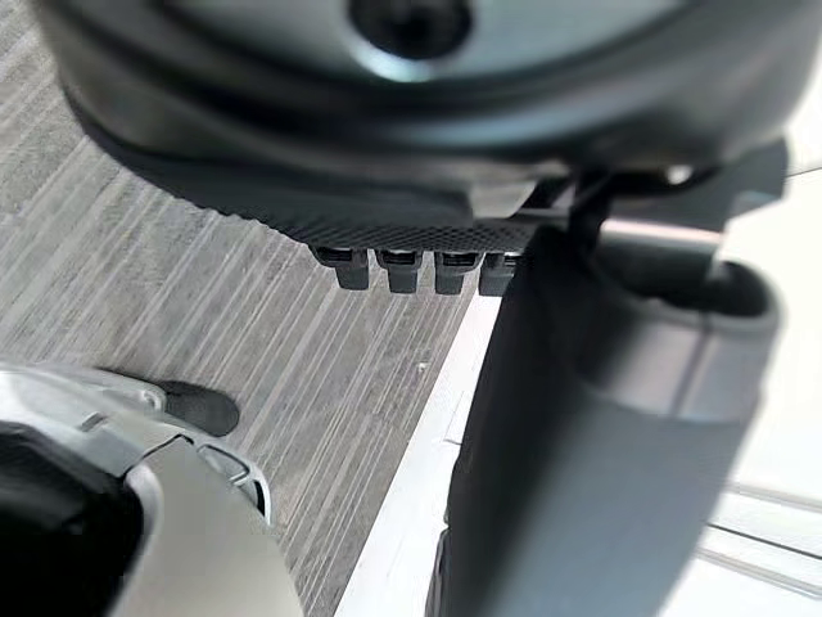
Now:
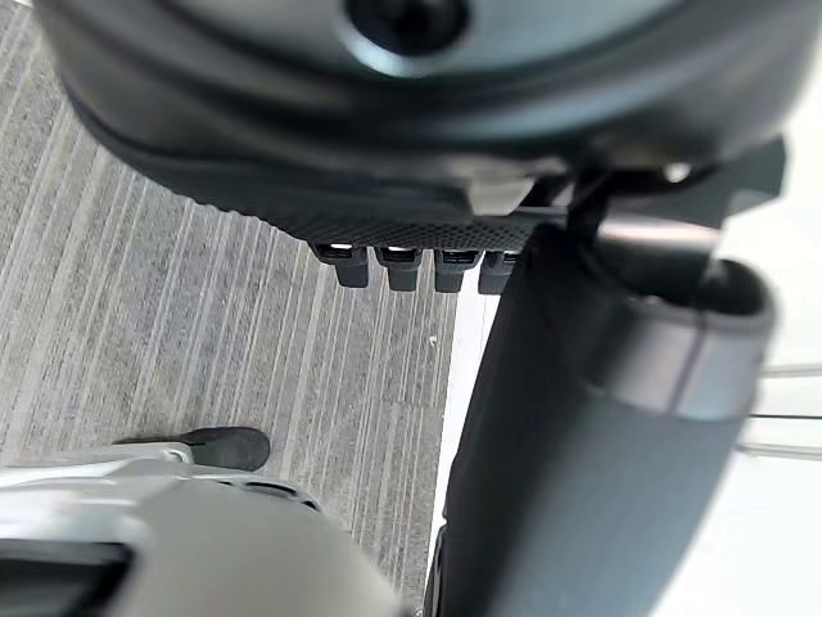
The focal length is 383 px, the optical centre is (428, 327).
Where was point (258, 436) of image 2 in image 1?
[231, 406]
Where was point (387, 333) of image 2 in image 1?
[382, 347]
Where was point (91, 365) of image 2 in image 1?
[101, 288]
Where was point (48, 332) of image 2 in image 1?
[73, 244]
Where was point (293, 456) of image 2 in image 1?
[257, 435]
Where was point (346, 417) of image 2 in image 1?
[319, 413]
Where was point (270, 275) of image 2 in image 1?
[295, 260]
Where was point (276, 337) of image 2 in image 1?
[280, 318]
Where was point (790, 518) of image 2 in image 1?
out of view
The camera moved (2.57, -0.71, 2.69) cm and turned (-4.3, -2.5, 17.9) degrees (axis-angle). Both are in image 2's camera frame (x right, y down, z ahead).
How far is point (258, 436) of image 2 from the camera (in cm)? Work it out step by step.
Match in image 1: (231, 406)
Lens distortion: small
With the camera's turn undone = (231, 406) rotated by (4.3, 2.5, -17.9) degrees = (283, 427)
Shift in x = 283 - 258 = 25 px
Pixels from centre = 283 - 428 = -145 px
Depth = (focal length · move right - pixels from centre · move ahead) / shift = (383 · 2.57 - (-145) · 2.69) / 25 = (984.31 - (-390.05)) / 25 = 1374.36 / 25 = 55.0 cm
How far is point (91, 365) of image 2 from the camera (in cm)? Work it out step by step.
Match in image 1: (101, 288)
Lens distortion: small
With the camera's turn undone = (101, 288) rotated by (4.3, 2.5, -17.9) degrees = (128, 358)
Shift in x = 128 - 91 = 37 px
Pixels from centre = 128 - 428 = -300 px
Depth = (focal length · move right - pixels from centre · move ahead) / shift = (383 · 2.57 - (-300) · 2.69) / 37 = (984.31 - (-807)) / 37 = 1791.31 / 37 = 48.4 cm
